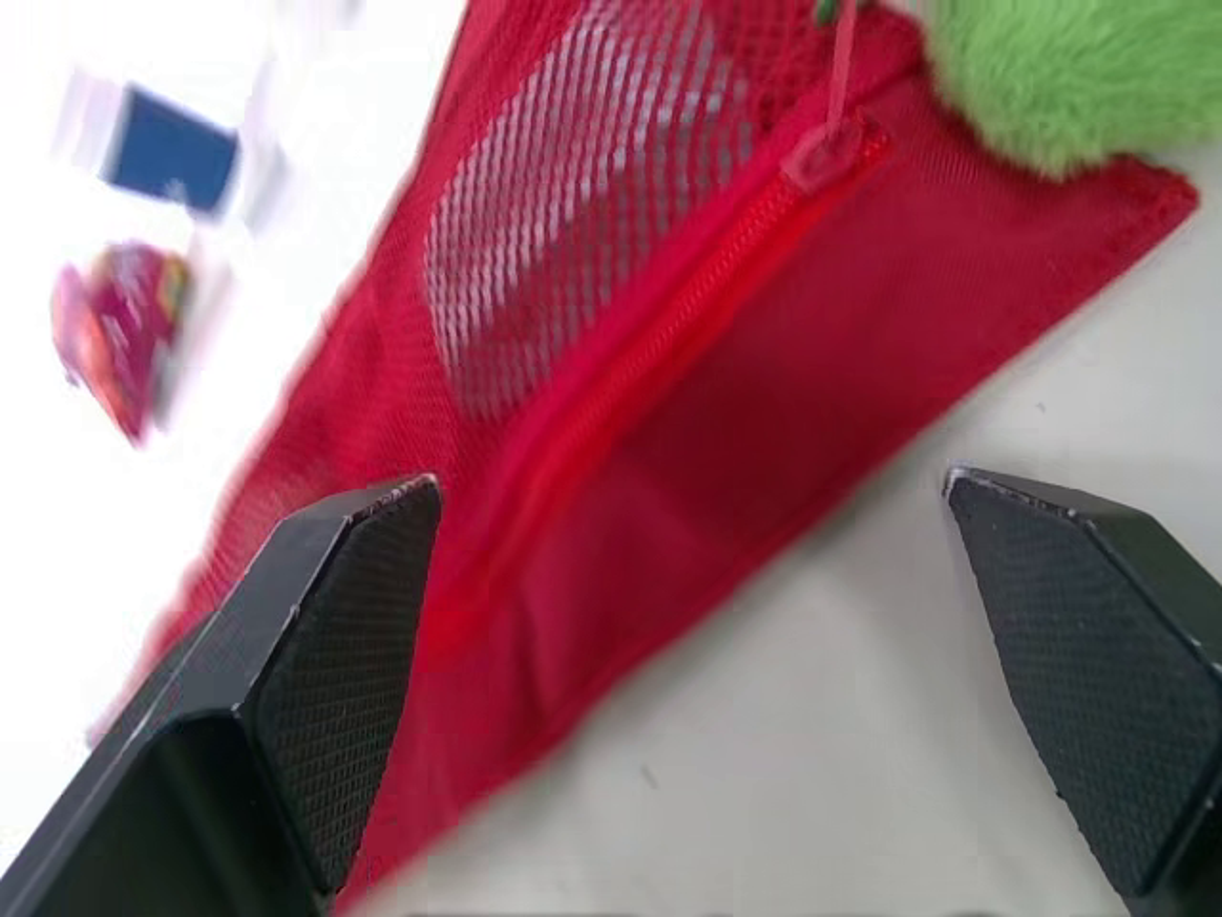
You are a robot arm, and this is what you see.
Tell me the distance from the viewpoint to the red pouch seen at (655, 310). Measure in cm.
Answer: About 10.6 centimetres
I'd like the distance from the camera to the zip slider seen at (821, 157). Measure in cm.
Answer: About 9.7 centimetres
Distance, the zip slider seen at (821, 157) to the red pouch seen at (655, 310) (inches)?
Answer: About 1.2 inches
